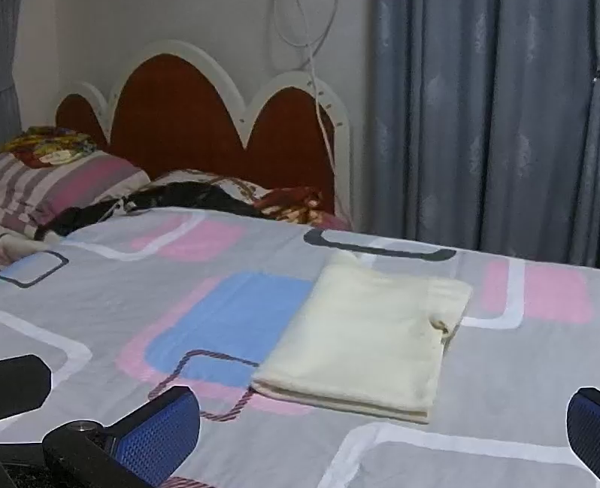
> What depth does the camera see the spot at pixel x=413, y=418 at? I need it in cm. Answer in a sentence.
The depth of the spot at pixel x=413, y=418 is 49.9 centimeters.
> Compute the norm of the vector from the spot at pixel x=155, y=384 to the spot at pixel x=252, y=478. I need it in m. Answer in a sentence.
The distance from the spot at pixel x=155, y=384 to the spot at pixel x=252, y=478 is 0.175 meters.
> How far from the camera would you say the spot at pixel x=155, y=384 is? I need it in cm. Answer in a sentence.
The spot at pixel x=155, y=384 sits 56.2 centimeters from the camera.
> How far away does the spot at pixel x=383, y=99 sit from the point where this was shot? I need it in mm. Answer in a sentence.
Looking through the camera, the spot at pixel x=383, y=99 is about 1683 millimeters away.
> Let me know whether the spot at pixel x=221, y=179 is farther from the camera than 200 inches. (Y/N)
N
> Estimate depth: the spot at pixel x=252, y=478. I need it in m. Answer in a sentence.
From the viewpoint of this photo, the spot at pixel x=252, y=478 is 0.435 meters away.
